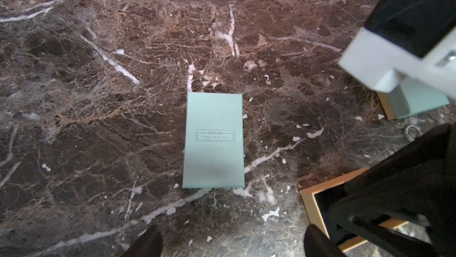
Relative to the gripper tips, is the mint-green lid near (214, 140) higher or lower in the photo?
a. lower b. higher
b
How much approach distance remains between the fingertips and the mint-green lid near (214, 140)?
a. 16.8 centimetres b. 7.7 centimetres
b
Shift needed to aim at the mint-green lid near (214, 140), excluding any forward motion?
1.5 centimetres to the left, 1.0 centimetres up.
